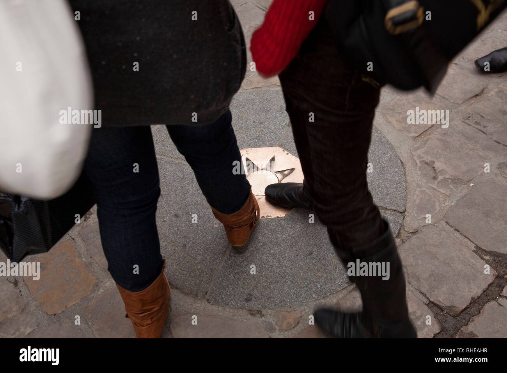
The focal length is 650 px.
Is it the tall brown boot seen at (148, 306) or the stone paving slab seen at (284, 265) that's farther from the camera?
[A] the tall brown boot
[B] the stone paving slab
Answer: B
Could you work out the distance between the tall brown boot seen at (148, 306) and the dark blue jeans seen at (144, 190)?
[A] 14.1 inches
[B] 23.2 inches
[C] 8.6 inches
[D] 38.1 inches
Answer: A
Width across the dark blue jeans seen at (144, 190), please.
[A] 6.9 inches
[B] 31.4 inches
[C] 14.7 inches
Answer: C
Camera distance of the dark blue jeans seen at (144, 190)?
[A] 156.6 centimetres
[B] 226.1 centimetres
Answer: A
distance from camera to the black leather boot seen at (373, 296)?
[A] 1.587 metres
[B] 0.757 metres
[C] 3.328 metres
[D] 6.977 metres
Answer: A
